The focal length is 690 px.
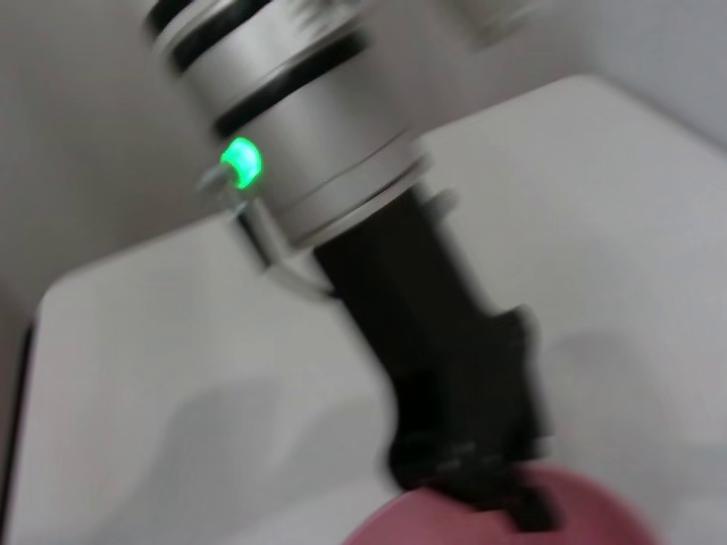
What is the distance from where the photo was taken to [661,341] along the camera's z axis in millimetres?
459

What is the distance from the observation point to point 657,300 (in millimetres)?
485

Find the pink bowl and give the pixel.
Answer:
(592, 506)

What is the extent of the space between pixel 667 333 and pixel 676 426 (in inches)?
2.92

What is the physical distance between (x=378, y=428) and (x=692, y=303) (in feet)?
0.76

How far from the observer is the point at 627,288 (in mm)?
500

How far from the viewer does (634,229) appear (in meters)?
0.54

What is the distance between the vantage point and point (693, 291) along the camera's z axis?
0.48 m

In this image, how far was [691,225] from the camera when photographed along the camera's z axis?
1.740ft

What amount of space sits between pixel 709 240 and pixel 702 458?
0.618 feet

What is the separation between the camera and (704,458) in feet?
1.29

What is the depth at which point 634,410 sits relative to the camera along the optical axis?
1.395ft

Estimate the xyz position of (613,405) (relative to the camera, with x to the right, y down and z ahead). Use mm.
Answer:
(151, 82, 432)

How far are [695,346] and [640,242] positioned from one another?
111 mm

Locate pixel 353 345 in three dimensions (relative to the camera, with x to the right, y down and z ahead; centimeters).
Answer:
(-1.4, 5.6, 54.0)
